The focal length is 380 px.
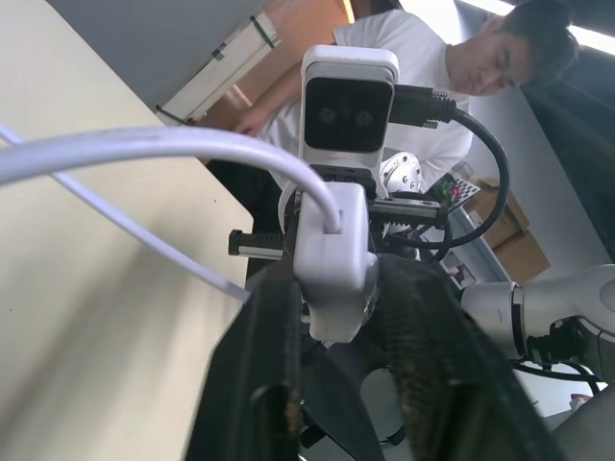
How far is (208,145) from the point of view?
0.063m

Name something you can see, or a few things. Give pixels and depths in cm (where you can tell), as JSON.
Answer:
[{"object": "switch", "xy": [332, 252], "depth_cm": 8.5}, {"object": "person", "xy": [437, 133]}, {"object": "cord", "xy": [144, 146]}]

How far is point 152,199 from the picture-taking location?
434 millimetres

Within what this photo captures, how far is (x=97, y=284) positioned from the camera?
0.948ft

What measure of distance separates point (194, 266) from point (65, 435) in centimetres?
13.9

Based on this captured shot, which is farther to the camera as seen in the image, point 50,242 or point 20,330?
point 50,242

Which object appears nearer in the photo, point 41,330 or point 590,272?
point 41,330

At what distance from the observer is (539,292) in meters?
0.303

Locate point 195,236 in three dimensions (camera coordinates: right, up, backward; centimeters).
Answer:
(-13.7, -0.6, -46.6)

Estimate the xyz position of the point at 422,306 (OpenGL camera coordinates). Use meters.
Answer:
(0.022, -0.014, -0.071)

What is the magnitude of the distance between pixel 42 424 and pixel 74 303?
0.084m

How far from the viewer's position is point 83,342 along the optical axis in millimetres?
249

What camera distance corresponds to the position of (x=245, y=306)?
0.241 ft

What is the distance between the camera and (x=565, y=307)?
0.934 ft

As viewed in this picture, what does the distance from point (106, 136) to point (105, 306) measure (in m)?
0.264

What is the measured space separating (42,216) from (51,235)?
17mm

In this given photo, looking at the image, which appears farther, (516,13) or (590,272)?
(516,13)

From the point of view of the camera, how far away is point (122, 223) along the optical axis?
6.05 inches
